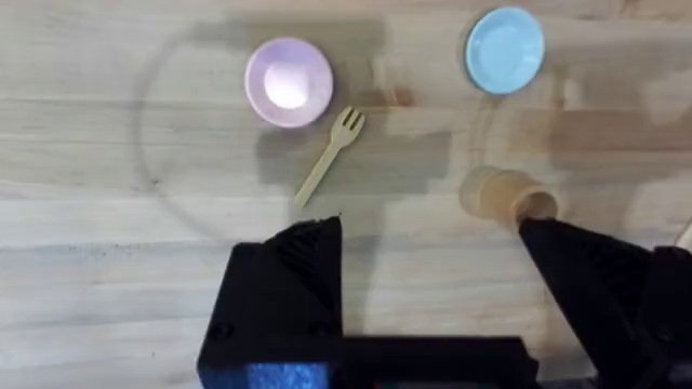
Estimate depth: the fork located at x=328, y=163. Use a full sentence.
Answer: Measured from the camera, the fork located at x=328, y=163 is 39.5 cm away.
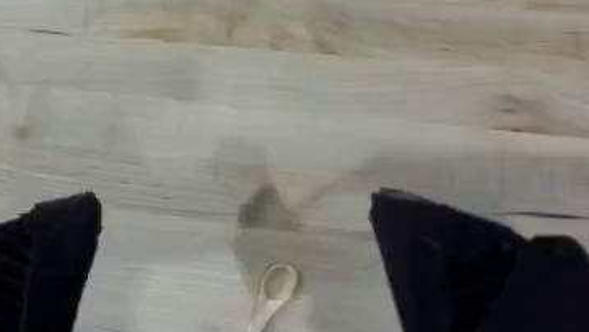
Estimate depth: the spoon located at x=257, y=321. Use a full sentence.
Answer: Measured from the camera, the spoon located at x=257, y=321 is 44.8 cm away.
